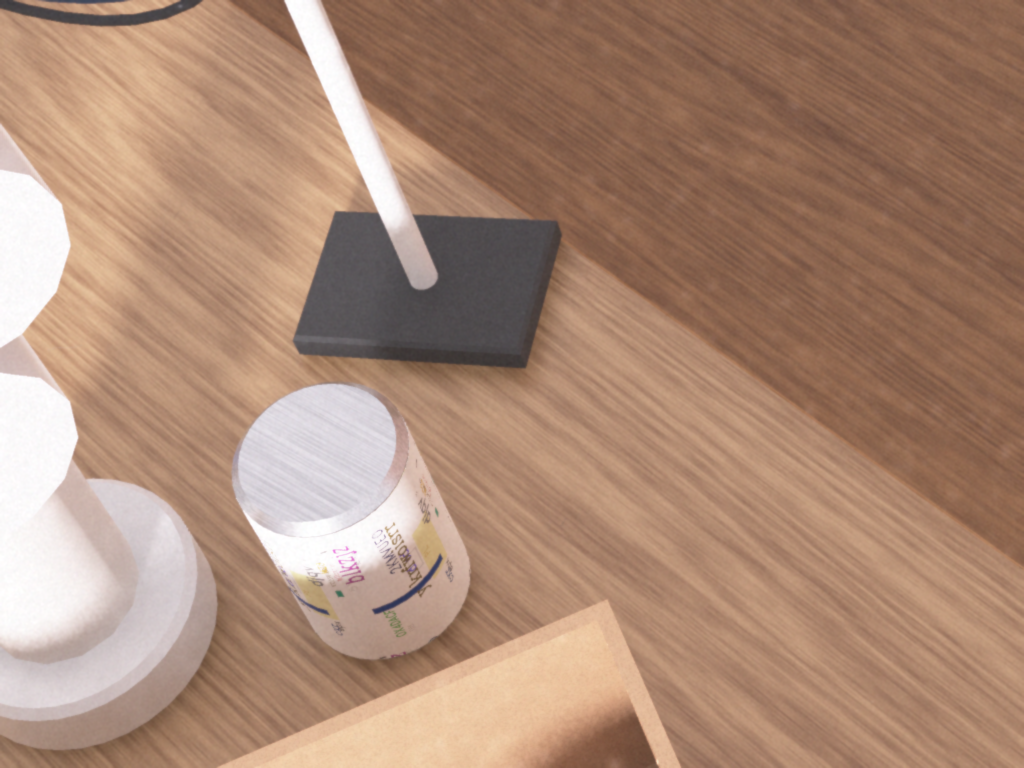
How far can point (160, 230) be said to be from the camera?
1.32 metres

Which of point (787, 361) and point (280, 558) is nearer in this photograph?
point (280, 558)

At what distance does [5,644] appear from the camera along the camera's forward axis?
1.14m

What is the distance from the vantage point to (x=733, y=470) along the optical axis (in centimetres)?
116.4

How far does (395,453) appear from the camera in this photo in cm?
107.4

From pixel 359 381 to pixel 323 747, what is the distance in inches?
10.80

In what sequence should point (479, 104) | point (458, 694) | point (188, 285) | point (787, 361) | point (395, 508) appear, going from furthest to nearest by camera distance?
point (479, 104) > point (787, 361) > point (188, 285) > point (395, 508) > point (458, 694)

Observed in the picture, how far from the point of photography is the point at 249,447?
109.2cm

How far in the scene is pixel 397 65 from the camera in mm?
2366

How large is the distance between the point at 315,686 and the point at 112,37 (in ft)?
1.37

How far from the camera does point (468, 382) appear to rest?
122.4cm

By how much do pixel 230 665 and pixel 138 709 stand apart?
1.78 inches

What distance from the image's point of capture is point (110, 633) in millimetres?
1147

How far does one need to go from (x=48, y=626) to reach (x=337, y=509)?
0.15 m

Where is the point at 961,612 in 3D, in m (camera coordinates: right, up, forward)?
(0.183, -0.093, 1.099)

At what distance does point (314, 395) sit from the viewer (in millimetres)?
1099

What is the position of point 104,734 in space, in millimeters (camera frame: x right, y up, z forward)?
(-173, -149, 1151)

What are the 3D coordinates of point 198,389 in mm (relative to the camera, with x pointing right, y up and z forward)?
(-146, -3, 1258)

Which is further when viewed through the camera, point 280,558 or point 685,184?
point 685,184

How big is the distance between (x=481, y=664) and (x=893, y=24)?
4.480 ft

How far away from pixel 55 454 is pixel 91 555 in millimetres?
93

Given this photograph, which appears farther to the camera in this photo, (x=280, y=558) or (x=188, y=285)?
(x=188, y=285)

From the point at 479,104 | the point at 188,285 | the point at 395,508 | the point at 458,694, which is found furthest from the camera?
the point at 479,104
